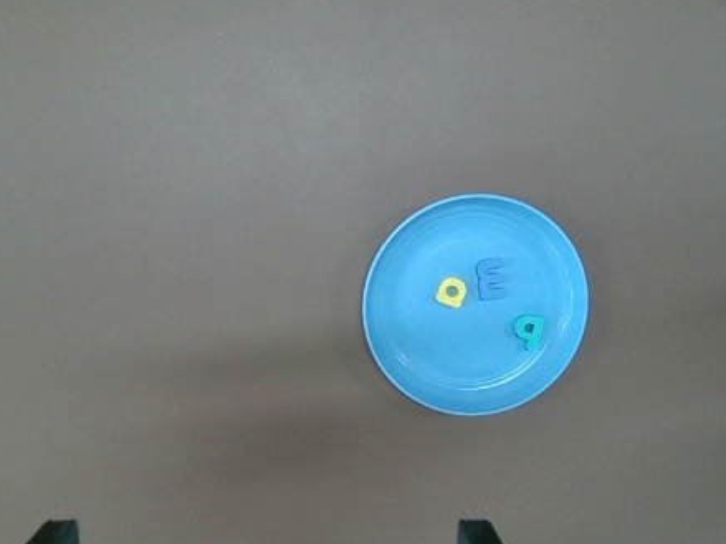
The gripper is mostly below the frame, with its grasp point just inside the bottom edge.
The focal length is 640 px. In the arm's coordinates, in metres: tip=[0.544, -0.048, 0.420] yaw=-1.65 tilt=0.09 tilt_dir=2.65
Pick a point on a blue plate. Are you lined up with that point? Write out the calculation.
Blue plate: pixel (477, 291)
Spot straight below the gripper: (316, 280)
Error right in the picture ≈ 0.144 m
Error up in the picture ≈ -0.012 m
Picture right, in the arm's axes = (cos(yaw), sin(yaw)) = (cos(-1.65), sin(-1.65)) = (-0.079, -0.997)
Picture up, in the arm's axes = (-sin(yaw), cos(yaw)) = (0.997, -0.079)
Move = error right × picture right + error up × picture up = 0.144 × (-0.079, -0.997) + (-0.012) × (0.997, -0.079) = (-0.023, -0.143) m
New position = tip + move = (0.544, -0.048) + (-0.023, -0.143) = (0.521, -0.191) m
Distance to move = √((-0.023)² + (-0.143)²) = 0.145 m
Lined up (within 0.02 m)? 0.145 ≥ 0.02, so no
